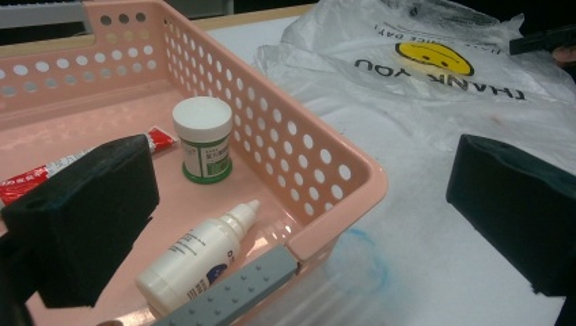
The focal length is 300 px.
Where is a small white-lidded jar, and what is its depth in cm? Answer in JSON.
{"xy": [203, 112], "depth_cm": 20.4}
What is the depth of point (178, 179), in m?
0.230
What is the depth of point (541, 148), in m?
0.316
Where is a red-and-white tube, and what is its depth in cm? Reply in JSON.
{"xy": [21, 184], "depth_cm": 19.4}
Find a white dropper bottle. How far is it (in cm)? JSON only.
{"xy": [178, 276], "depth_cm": 14.7}
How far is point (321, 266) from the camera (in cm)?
19.2
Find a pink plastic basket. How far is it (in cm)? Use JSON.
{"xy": [87, 95], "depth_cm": 28.7}
